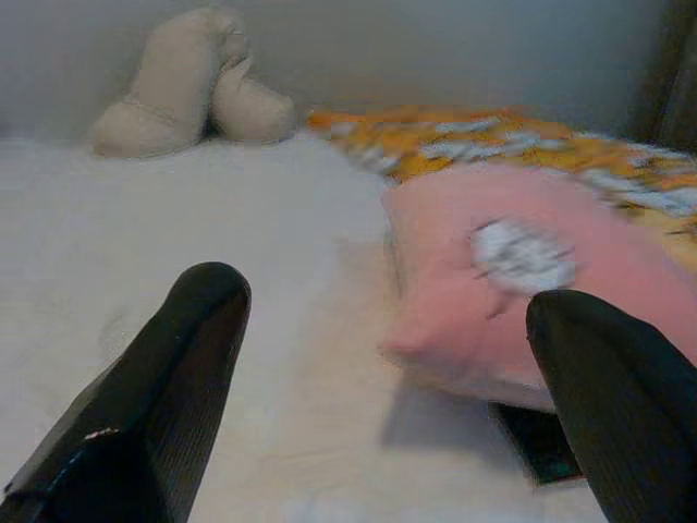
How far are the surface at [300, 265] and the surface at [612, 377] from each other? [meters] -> approximately 0.524 m
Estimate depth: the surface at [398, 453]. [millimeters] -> approximately 340 mm
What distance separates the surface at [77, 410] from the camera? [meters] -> approximately 0.060 m
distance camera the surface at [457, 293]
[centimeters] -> approximately 30.1 cm
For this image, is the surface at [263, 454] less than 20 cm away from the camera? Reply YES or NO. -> NO
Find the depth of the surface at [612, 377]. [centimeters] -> approximately 7.4 cm
